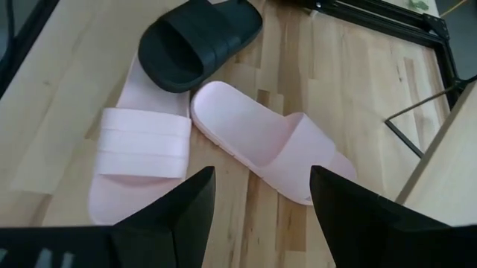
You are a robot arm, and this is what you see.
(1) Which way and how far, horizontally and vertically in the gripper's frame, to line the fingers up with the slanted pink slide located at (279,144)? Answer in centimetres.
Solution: Right 3cm / down 6cm
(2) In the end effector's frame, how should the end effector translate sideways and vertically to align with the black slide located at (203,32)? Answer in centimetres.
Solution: Left 6cm / up 7cm
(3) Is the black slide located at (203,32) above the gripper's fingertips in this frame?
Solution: Yes
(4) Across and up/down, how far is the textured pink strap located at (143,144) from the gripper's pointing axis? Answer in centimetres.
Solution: Left 12cm / down 5cm
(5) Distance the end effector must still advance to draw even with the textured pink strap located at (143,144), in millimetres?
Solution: Around 147mm
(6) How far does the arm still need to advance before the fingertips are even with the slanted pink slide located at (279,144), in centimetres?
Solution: Around 18cm
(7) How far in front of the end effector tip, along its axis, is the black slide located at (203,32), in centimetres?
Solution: Around 24cm
